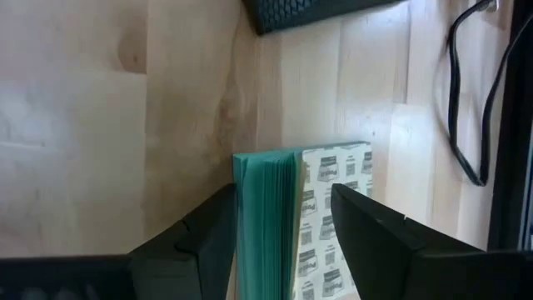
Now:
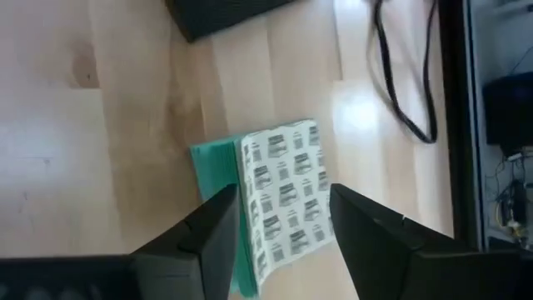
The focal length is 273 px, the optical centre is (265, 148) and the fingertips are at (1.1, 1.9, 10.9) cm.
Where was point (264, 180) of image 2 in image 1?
[309, 207]
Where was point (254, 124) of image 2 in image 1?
[309, 140]
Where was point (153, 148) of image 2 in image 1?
[196, 156]
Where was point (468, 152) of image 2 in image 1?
[517, 197]
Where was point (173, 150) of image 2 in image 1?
[219, 161]
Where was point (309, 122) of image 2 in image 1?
[365, 147]
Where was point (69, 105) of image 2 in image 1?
[107, 91]
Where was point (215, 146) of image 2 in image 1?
[263, 159]
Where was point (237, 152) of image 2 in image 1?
[286, 170]
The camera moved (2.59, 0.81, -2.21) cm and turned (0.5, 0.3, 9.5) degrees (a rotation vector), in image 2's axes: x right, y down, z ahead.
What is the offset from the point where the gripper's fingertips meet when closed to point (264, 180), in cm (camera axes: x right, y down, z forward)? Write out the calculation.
In image 1: (309, 207)
Lens distortion: small
Corrected for the turn = (309, 207) rotated by (-0.5, -0.3, -9.5) degrees = (317, 201)
Shift in x = 317 − 264 = 53 px
Pixels from centre = 317 − 265 = 52 px
Depth = (focal length × move right − pixels from centre × move ahead) / shift = (273 × 2.59 − 52 × (-2.21)) / 53 = (707.07 − (-114.92)) / 53 = 821.99 / 53 = 15.5 cm
Right of the camera = (x − centre x) × depth / focal length = (264 − 265) × 15.5 / 273 = -0.1 cm
Down from the camera = (y − centre y) × depth / focal length = (180 − 148) × 15.5 / 273 = 1.8 cm
Offset = (right, down, depth) − fingertips = (-0.1, 1.8, 15.5) − (1.1, 1.9, 10.9) = (-1.2, -0.1, 4.6) cm
Would the fingertips close on that exact spot? no
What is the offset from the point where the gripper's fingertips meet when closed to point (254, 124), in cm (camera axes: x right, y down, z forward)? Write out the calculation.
In image 1: (309, 140)
Lens distortion: small
Corrected for the turn = (309, 140) rotated by (-0.5, -0.3, -9.5) degrees = (306, 135)
Shift in x = 306 − 254 = 52 px
Pixels from centre = 306 − 265 = 41 px
Depth = (focal length × move right − pixels from centre × move ahead) / shift = (273 × 2.59 − 41 × (-2.21)) / 52 = (707.07 − (-90.61)) / 52 = 797.68 / 52 = 15.3 cm
Right of the camera = (x − centre x) × depth / focal length = (254 − 265) × 15.3 / 273 = -0.6 cm
Down from the camera = (y − centre y) × depth / focal length = (124 − 148) × 15.3 / 273 = -1.3 cm
Offset = (right, down, depth) − fingertips = (-0.6, -1.3, 15.3) − (1.1, 1.9, 10.9) = (-1.7, -3.2, 4.4) cm
Would the fingertips close on that exact spot? no
